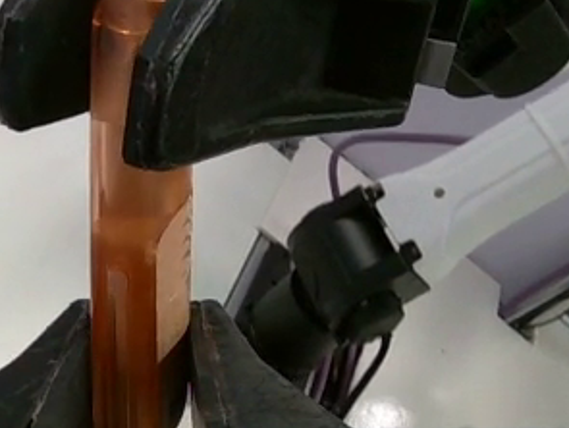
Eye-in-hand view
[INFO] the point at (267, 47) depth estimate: 11.5 cm.
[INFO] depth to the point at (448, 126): 77.5 cm.
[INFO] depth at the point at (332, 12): 13.5 cm.
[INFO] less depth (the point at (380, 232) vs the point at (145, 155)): The point at (145, 155).
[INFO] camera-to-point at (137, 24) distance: 9.6 cm.
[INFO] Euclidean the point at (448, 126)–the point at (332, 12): 66.0 cm.
